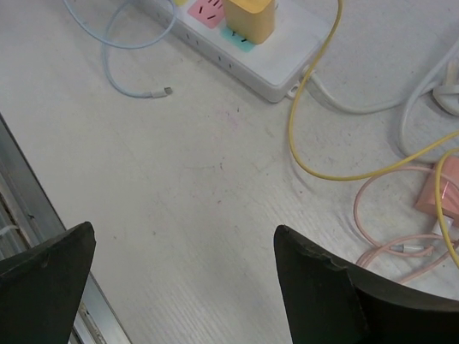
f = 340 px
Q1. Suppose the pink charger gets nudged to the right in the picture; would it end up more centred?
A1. no

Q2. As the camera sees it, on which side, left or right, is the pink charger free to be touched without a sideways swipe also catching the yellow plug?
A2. right

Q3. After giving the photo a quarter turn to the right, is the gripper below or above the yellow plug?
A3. above

